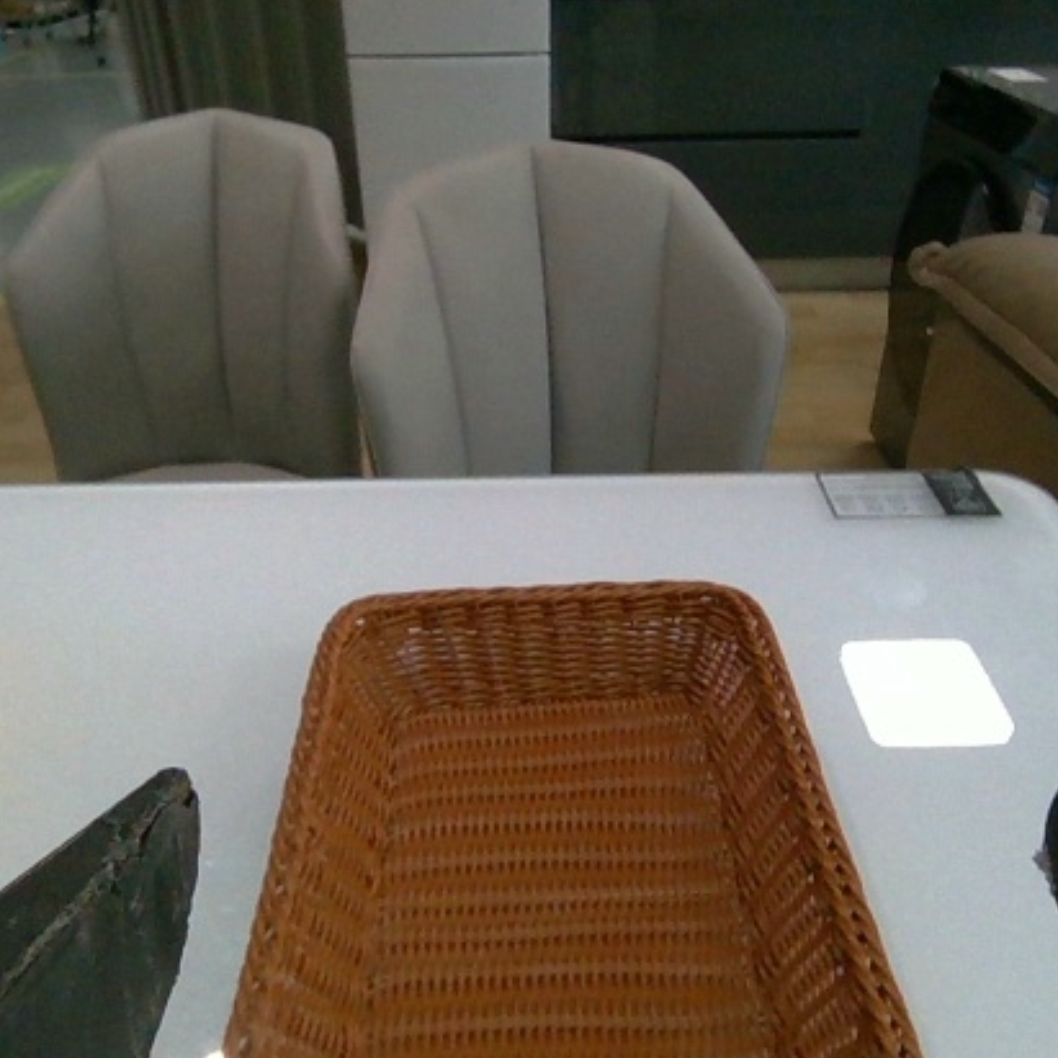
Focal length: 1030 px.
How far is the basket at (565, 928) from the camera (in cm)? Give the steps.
Real size: about 24.7 cm
Edge pixels: (266, 880), (858, 880)
Size in pixels = 858 - 266 = 592 px
Distance from the camera = focal length * real size / size in pixels = 1030 * 24.7 / 592 = 43.0 cm
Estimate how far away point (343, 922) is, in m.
0.454
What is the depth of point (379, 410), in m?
1.048
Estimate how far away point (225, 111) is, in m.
1.332
